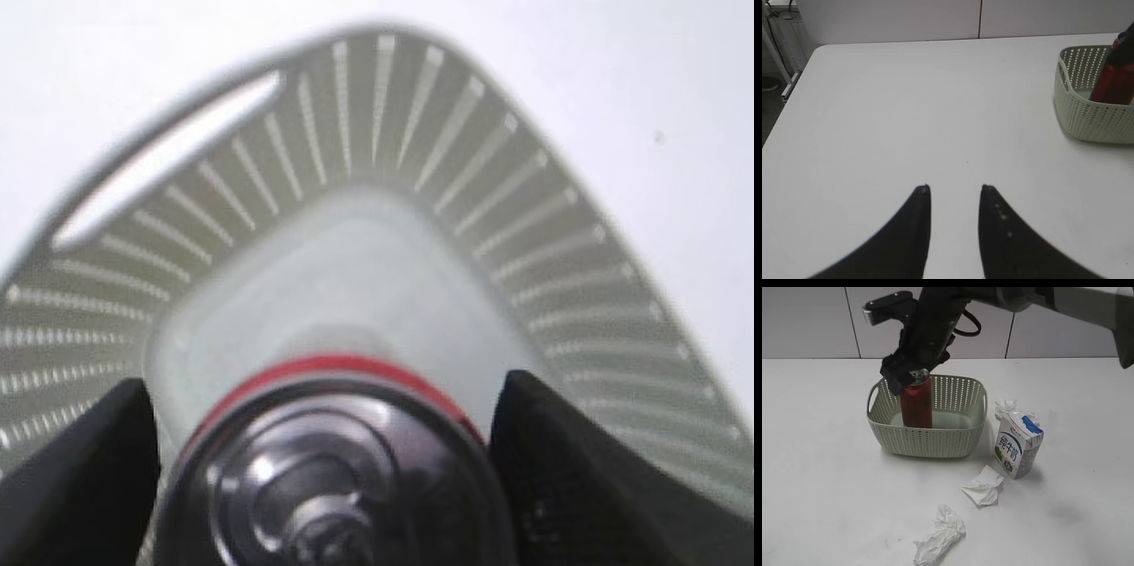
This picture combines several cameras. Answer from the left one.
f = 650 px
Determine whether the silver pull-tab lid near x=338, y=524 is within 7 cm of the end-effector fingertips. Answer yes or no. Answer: Yes.
